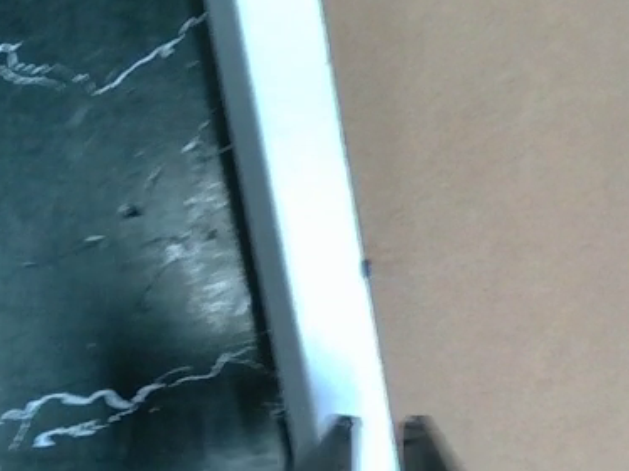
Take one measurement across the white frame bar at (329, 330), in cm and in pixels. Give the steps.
True size ~ 2.4 cm
Opposite edges: (273, 341), (374, 323)
Size in the image = sqrt((374 - 273)**2 + (341 - 323)**2) = 103 px
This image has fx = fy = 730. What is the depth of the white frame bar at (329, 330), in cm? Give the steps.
Depth = focal length * true size / size in the image = 730 * 2.4 / 103 = 17.0 cm
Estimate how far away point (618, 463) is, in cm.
22.2
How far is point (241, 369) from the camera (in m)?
0.182
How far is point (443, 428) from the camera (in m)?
0.200
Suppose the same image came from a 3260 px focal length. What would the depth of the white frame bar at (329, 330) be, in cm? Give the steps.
Depth = focal length * true size / size in the image = 3260 * 2.4 / 103 = 76.0 cm
